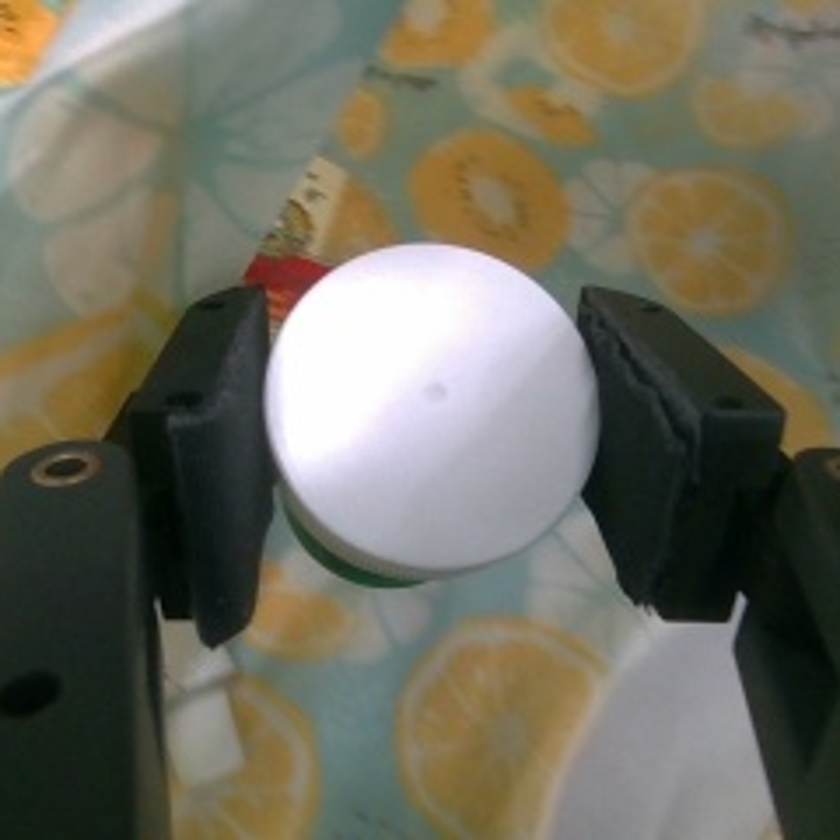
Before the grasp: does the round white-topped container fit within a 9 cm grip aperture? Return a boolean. True
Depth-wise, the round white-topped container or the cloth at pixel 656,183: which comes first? The round white-topped container.
